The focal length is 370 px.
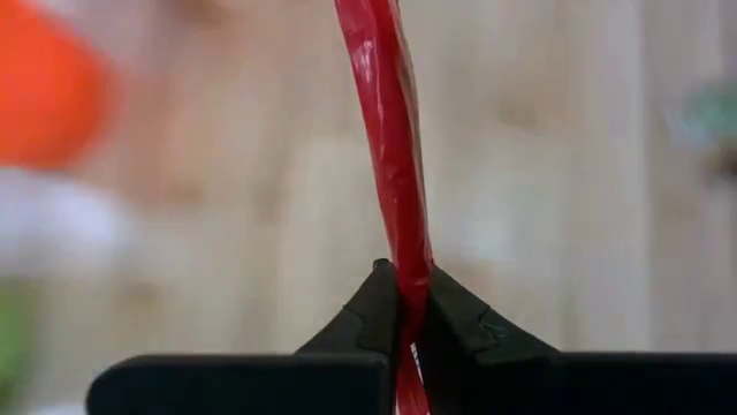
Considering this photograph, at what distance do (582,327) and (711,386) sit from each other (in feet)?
0.66

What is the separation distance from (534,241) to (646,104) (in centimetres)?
10.5

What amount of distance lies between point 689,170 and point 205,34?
13.14 inches

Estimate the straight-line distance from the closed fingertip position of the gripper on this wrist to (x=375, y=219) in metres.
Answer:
0.13

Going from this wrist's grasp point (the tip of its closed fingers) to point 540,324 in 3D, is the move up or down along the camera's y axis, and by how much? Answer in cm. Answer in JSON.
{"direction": "down", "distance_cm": 4.6}

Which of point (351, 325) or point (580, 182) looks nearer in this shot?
point (351, 325)

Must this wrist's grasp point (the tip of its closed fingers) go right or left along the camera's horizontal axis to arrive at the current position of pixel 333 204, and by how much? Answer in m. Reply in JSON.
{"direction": "left", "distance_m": 0.035}

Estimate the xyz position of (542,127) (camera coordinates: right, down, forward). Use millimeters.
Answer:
(105, -52, 228)

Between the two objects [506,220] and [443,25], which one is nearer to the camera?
[506,220]

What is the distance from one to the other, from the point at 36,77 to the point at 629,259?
383mm

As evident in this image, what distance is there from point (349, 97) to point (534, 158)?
0.413 ft

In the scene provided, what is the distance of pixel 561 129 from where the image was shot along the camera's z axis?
226 millimetres

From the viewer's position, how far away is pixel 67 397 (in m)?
0.26

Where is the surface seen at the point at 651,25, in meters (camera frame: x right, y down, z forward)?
(0.171, -0.113, 0.225)

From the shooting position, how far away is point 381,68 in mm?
75

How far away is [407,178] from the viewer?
80 millimetres

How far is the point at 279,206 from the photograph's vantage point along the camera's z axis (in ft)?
0.82

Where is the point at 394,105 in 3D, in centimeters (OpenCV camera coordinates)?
(0.5, -2.2, 7.6)

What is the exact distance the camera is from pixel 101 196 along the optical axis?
277 millimetres

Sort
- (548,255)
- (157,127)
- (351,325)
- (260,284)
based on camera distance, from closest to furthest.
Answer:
1. (351,325)
2. (548,255)
3. (260,284)
4. (157,127)

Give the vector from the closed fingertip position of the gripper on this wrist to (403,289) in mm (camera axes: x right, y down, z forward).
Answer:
(-3, -1, -24)

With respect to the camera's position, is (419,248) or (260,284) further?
(260,284)

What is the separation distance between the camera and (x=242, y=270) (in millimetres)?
250

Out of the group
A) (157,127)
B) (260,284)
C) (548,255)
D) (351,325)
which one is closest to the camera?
(351,325)

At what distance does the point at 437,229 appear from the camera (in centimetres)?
23.1

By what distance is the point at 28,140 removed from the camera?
25.5 centimetres
